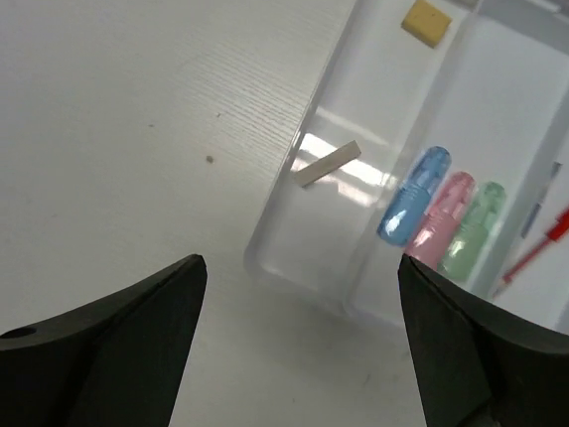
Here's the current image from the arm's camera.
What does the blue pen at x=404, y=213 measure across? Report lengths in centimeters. 2.6 cm
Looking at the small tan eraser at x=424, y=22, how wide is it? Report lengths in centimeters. 3.2 cm
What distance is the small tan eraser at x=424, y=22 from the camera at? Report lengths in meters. 0.302 m
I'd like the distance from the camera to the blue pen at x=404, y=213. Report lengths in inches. 12.2 in
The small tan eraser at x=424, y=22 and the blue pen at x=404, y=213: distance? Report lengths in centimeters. 15.0 cm
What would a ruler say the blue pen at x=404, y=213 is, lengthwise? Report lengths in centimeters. 8.6 cm
